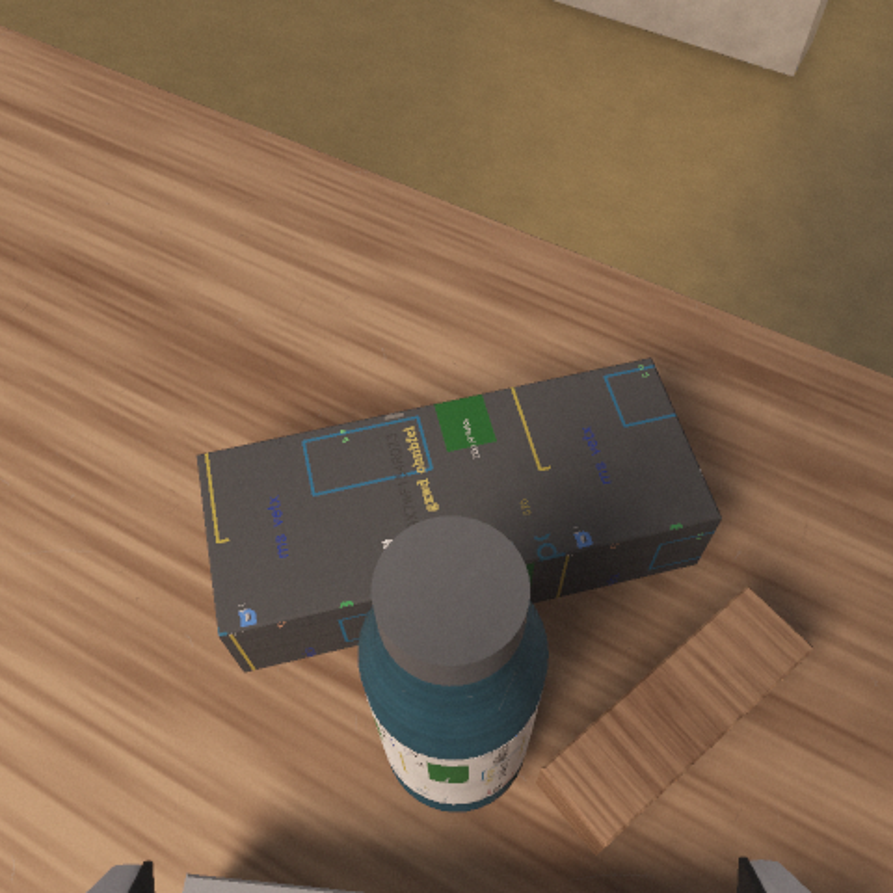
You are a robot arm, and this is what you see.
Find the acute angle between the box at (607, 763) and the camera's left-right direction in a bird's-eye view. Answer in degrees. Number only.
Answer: 39
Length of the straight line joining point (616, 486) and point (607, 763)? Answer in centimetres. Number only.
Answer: 8.0
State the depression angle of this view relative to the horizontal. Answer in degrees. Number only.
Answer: 60
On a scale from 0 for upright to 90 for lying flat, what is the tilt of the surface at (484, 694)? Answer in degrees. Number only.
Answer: 19
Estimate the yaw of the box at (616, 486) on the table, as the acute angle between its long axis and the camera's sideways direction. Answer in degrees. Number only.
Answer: 14
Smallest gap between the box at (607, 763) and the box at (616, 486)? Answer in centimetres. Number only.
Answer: 1.8
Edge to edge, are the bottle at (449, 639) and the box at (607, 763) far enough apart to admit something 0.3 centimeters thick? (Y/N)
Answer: Y.
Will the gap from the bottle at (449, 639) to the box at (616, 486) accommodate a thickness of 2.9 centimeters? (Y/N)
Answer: N.
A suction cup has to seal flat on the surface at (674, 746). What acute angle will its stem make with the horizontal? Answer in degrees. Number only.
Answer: 90
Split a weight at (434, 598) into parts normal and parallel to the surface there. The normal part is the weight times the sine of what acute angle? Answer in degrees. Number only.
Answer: 90
